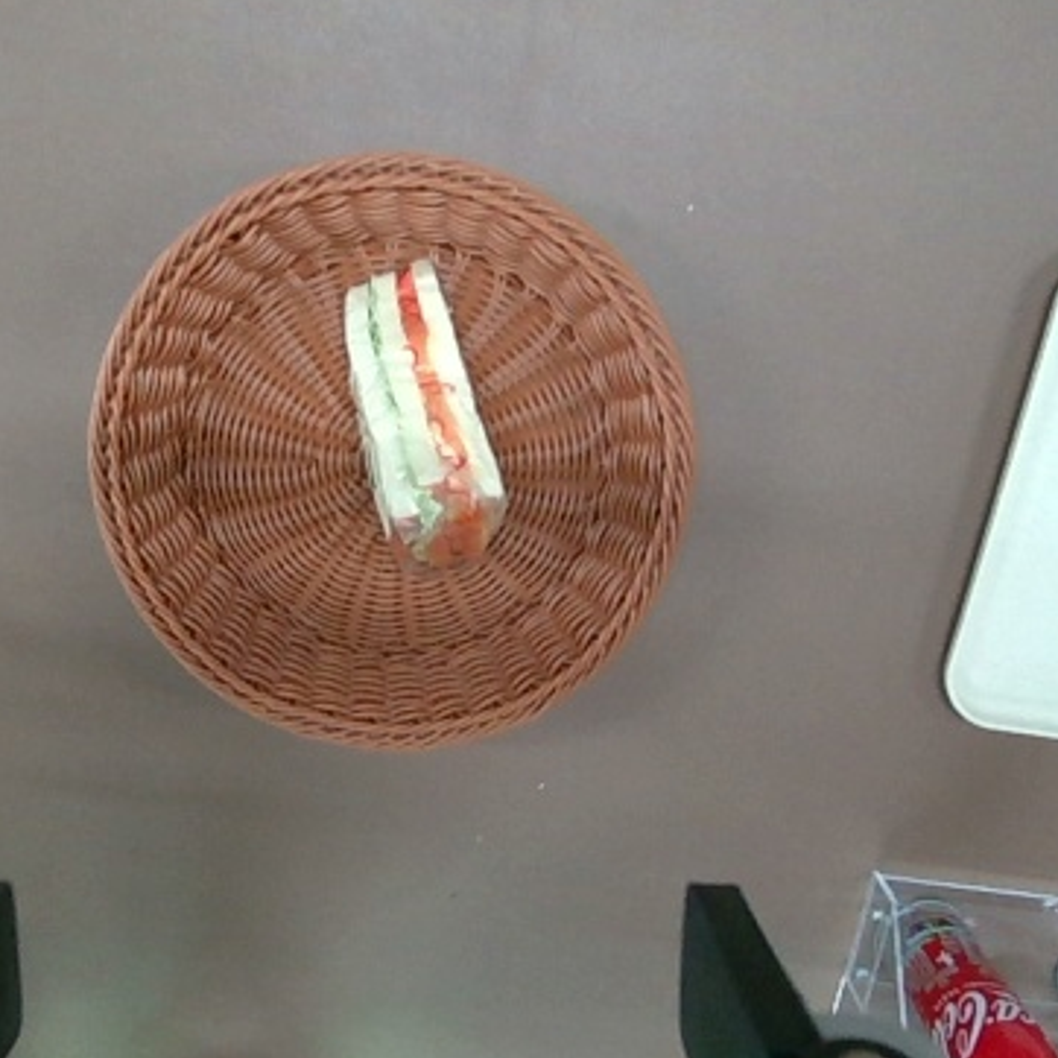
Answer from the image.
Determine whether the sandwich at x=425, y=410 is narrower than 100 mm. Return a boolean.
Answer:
True
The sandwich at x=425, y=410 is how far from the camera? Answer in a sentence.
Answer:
By my estimate, the sandwich at x=425, y=410 is 499 mm from the camera.
